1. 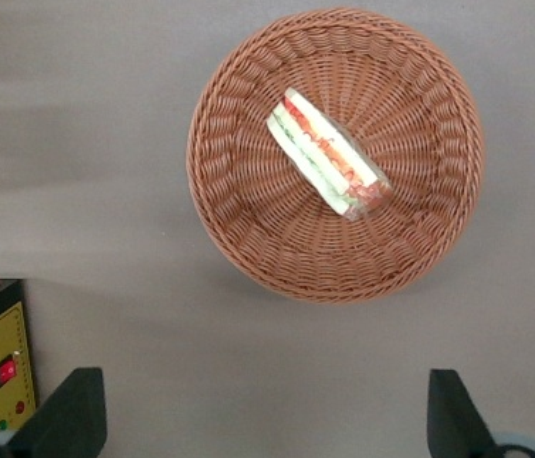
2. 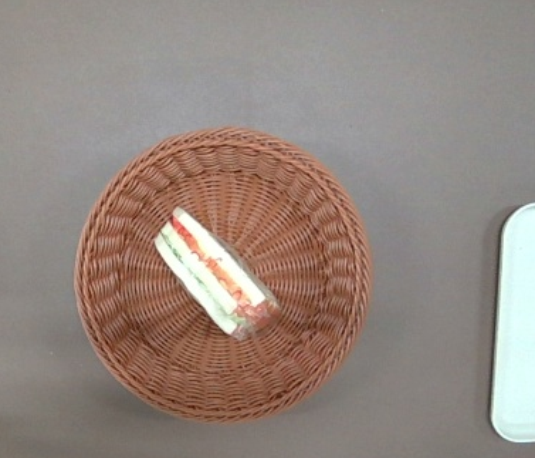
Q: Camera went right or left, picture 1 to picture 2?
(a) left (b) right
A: b
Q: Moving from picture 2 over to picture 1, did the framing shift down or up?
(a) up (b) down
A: b
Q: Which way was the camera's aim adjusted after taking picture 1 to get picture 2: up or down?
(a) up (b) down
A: a
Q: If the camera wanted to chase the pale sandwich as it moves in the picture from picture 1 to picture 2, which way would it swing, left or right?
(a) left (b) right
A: a
